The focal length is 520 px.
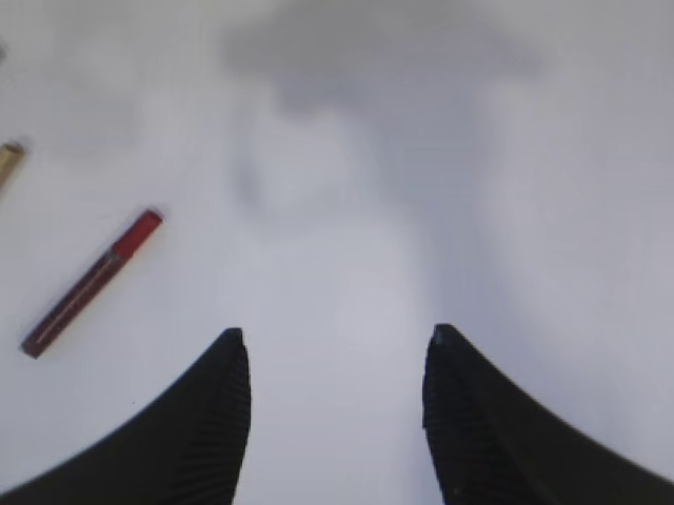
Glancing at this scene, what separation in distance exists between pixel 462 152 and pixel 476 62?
0.051 metres

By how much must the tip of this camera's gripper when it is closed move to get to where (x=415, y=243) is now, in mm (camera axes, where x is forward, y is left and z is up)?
(196, -48, 18)

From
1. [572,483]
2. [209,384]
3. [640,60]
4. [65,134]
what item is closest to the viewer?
[572,483]

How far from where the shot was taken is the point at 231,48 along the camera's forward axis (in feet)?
1.016

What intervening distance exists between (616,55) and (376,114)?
0.451 ft

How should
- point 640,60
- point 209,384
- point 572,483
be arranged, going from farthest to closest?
1. point 640,60
2. point 209,384
3. point 572,483

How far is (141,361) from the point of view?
1.130 feet

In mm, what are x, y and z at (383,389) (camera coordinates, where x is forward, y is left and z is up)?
(334, -29, -102)

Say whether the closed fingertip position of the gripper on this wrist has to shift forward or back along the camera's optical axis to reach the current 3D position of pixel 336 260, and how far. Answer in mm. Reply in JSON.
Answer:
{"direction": "forward", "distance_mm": 202}

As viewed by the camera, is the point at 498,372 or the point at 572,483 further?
the point at 498,372

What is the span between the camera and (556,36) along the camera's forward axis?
294mm

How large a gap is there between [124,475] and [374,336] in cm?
27.0

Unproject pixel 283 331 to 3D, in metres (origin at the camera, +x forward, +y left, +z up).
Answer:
(0.333, 0.036, -0.064)

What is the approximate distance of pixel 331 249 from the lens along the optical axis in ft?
1.057

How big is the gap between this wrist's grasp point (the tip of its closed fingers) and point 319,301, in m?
0.208

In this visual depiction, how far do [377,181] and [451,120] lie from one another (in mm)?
56

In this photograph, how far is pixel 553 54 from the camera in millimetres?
295

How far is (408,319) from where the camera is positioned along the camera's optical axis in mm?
325

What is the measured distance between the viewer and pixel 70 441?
358 mm

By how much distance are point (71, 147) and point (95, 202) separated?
1.45 inches

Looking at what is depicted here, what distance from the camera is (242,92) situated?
0.313 m

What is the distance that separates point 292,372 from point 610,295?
0.202m

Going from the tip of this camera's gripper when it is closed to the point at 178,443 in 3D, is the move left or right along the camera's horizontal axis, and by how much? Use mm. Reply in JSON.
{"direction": "left", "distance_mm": 22}

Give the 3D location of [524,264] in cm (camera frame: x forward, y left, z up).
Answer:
(31.4, -11.2, -2.0)

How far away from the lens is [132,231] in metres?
0.321

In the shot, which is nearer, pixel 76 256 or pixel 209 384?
pixel 209 384

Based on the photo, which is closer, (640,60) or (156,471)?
(156,471)
